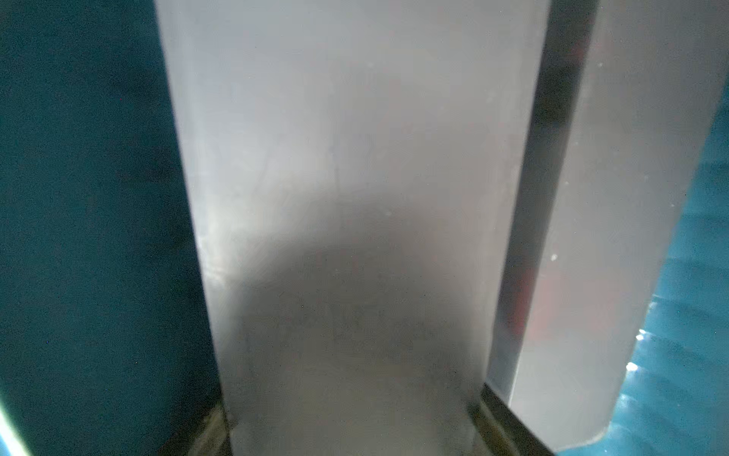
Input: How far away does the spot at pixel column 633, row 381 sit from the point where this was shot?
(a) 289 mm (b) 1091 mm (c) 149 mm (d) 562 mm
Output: (c)
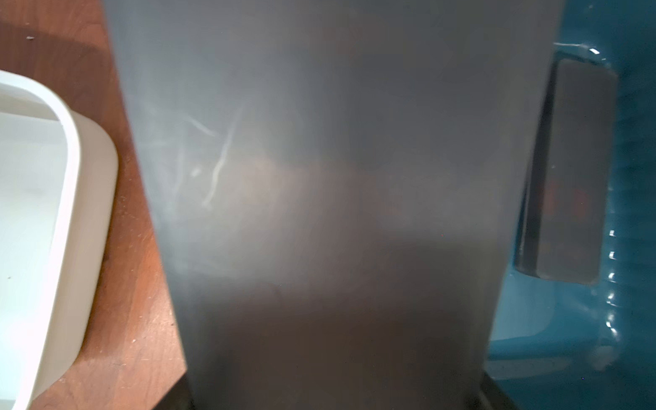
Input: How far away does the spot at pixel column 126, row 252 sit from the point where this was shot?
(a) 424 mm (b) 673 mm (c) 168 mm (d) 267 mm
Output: (d)
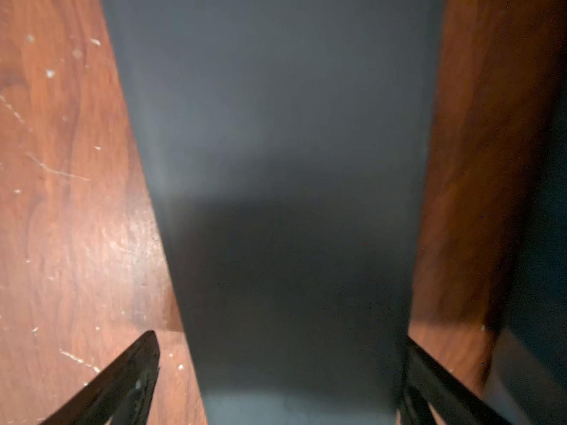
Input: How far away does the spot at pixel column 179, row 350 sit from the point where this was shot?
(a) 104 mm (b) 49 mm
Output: (a)
